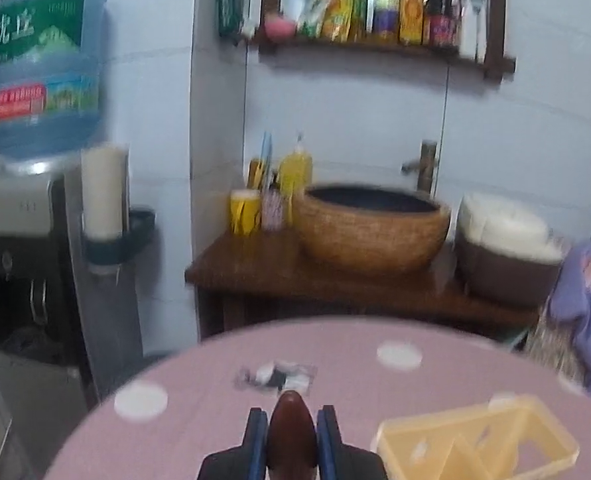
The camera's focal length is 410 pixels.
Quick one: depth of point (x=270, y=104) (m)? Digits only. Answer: 1.19
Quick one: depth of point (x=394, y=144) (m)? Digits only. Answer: 1.17
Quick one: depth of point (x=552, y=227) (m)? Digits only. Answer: 1.15
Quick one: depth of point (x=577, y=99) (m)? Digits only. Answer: 1.01
